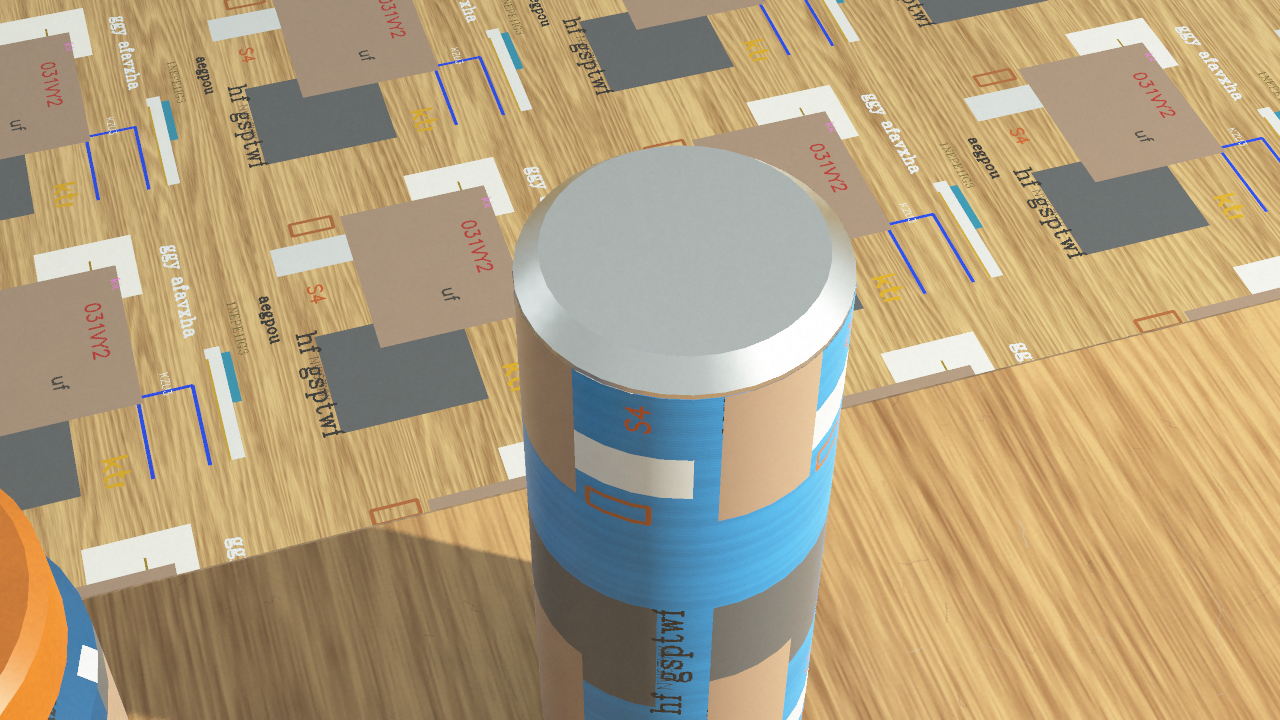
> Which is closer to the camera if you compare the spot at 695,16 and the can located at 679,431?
can located at 679,431
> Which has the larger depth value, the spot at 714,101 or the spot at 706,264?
spot at 714,101
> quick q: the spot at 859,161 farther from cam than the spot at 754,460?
Yes
